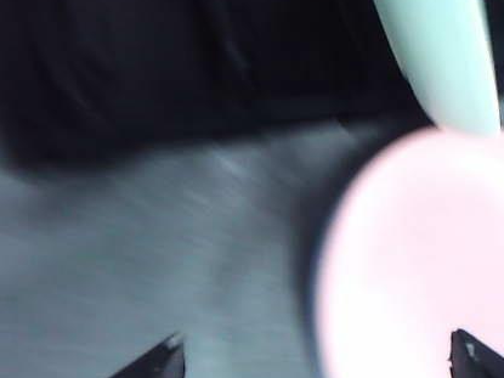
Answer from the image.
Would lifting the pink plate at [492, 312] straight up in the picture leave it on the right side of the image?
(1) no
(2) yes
2
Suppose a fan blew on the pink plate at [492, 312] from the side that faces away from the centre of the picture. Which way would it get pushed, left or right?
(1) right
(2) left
2
